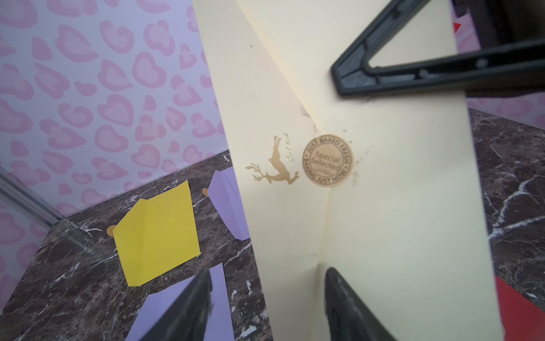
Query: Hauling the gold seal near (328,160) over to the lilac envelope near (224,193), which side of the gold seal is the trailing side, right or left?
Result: right
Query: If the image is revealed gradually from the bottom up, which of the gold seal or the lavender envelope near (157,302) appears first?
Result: the lavender envelope
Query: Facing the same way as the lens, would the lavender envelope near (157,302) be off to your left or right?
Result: left
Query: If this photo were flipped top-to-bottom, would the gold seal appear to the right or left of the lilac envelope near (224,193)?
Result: right
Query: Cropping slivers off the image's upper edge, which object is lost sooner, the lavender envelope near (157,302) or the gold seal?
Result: the gold seal
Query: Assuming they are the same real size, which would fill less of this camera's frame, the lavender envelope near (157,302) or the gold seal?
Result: the lavender envelope
